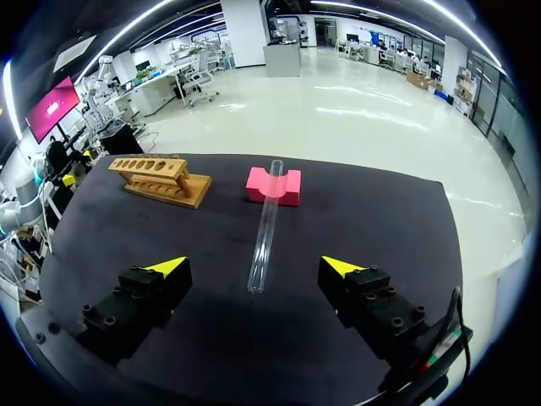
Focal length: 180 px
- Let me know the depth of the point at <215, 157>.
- 14.9 in
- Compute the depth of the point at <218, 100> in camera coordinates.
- 103.2 in
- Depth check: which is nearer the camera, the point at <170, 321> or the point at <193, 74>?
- the point at <170, 321>
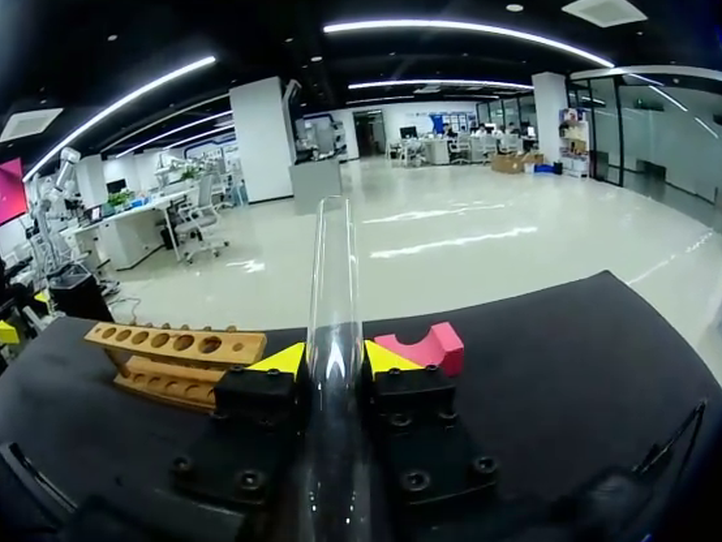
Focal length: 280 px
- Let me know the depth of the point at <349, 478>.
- 2.8 in
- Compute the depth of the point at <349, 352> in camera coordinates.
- 4.1 in
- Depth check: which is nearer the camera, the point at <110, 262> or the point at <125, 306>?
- the point at <125, 306>
